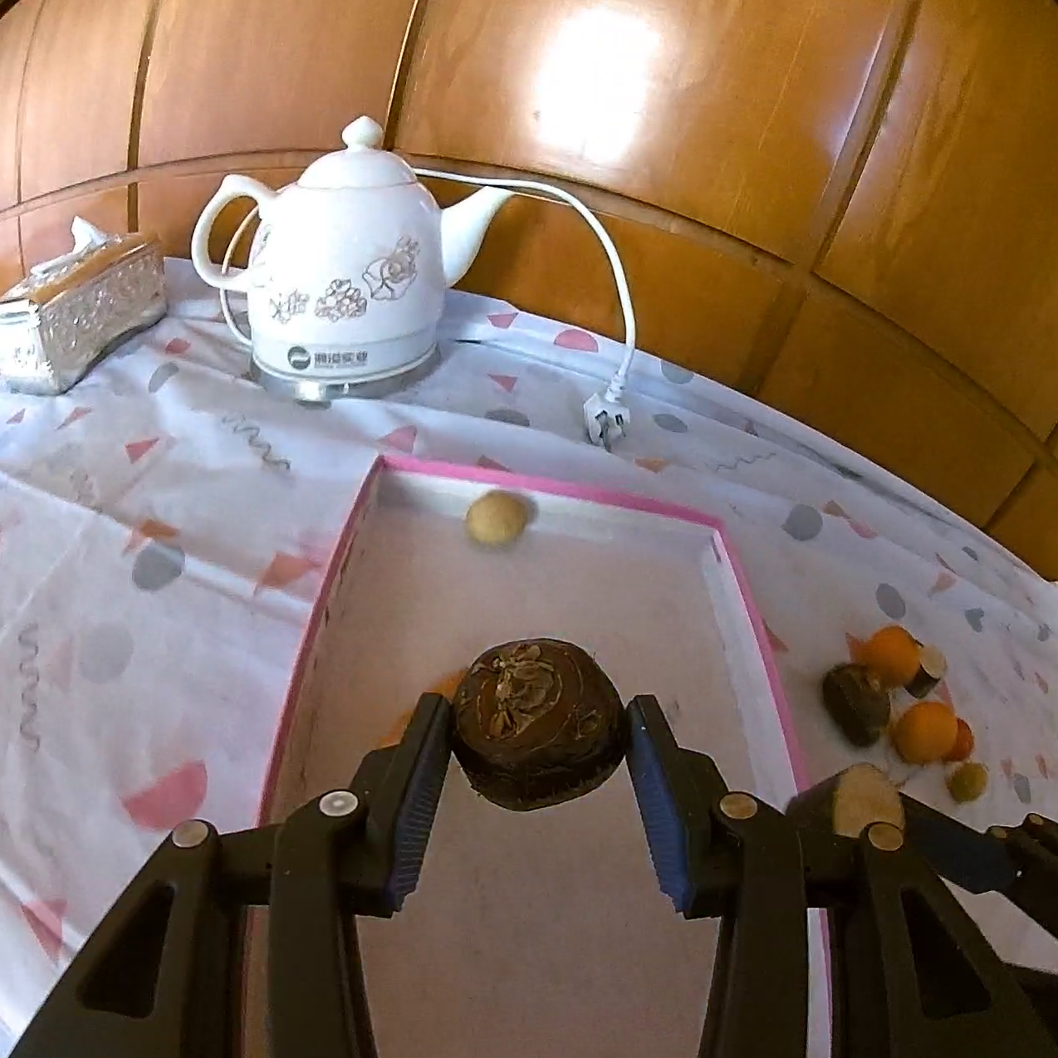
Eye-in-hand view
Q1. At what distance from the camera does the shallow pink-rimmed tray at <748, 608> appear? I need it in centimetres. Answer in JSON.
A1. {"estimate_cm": 22.9}

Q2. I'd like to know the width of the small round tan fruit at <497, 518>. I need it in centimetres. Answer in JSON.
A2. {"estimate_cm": 3.2}

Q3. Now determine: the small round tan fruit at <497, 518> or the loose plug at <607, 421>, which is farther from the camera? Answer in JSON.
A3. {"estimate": "loose plug"}

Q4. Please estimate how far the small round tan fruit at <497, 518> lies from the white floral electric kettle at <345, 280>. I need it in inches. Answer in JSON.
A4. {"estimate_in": 7.2}

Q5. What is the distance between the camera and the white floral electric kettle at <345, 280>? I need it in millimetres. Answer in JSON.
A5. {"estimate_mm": 261}

